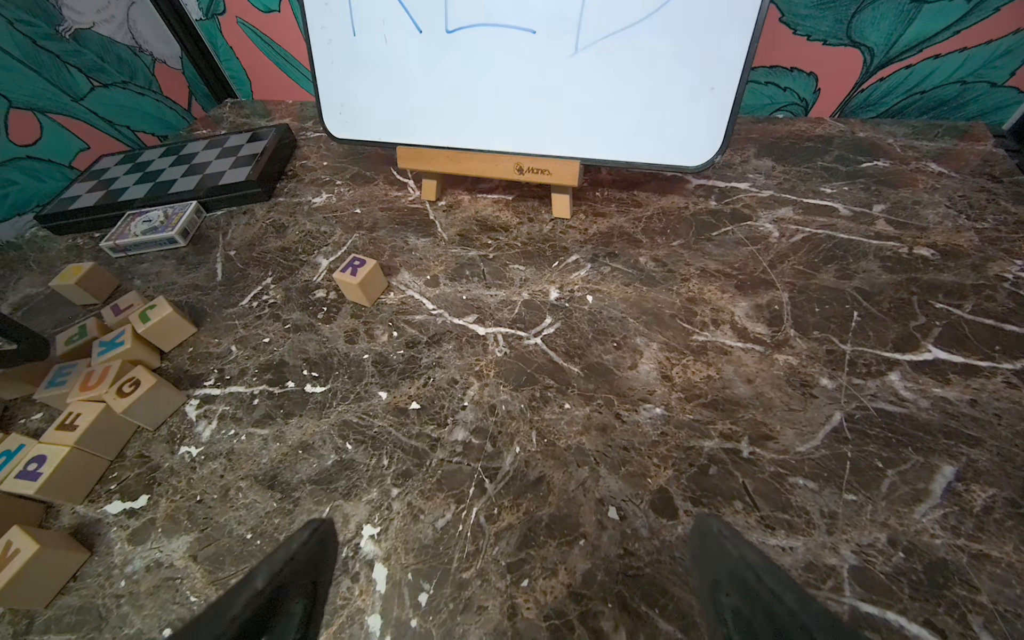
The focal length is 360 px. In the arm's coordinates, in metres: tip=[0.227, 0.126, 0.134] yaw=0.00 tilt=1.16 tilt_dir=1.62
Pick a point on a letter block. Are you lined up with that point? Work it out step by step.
Letter block: pixel (360, 278)
Going straight down, the gripper lands at: (533, 592)
Gap right in the image ≈ -0.140 m
Gap up in the image ≈ 0.208 m
Image right, in the arm's axes = (cos(yaw), sin(yaw)) = (cos(0.00), sin(0.00)) = (1.000, 0.000)
Image up, in the arm's axes = (-sin(yaw), cos(yaw)) = (0.000, 1.000)
Move = gap right × image right + gap up × image up = -0.140 × (1.000, 0.000) + 0.208 × (0.000, 1.000) = (-0.140, 0.208) m
Target = tip + move = (0.227, 0.126) + (-0.140, 0.208) = (0.087, 0.334) m
Distance to move = √((-0.140)² + 0.208²) = 0.251 m
Lined up (within 0.02 m)? 0.251 ≥ 0.02, so no
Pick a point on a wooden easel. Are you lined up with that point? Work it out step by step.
Wooden easel: pixel (439, 163)
Going straight down, the gripper lands at: (533, 592)
Gap right in the image ≈ -0.080 m
Gap up in the image ≈ 0.334 m
Image right, in the arm's axes = (cos(yaw), sin(yaw)) = (cos(0.00), sin(0.00)) = (1.000, 0.000)
Image up, in the arm's axes = (-sin(yaw), cos(yaw)) = (0.000, 1.000)
Move = gap right × image right + gap up × image up = -0.080 × (1.000, 0.000) + 0.334 × (0.000, 1.000) = (-0.080, 0.334) m
Target = tip + move = (0.227, 0.126) + (-0.080, 0.334) = (0.147, 0.460) m
Distance to move = √((-0.080)² + 0.334²) = 0.343 m
Lined up (within 0.02 m)? 0.343 ≥ 0.02, so no
